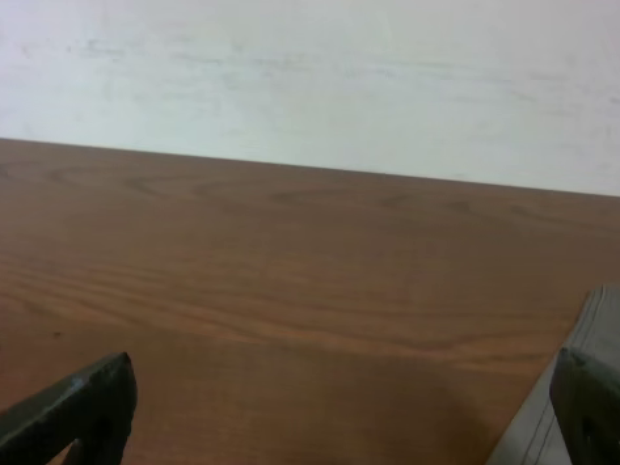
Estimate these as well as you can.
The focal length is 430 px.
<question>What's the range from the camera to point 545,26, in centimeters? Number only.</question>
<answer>47.8</answer>
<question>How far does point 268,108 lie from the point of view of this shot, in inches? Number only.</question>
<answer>23.1</answer>
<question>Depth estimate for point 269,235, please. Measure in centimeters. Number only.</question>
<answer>45.8</answer>
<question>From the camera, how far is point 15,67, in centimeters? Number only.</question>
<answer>62.9</answer>
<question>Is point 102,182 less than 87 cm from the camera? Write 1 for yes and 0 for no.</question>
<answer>1</answer>
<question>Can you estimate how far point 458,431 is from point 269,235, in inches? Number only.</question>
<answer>10.6</answer>
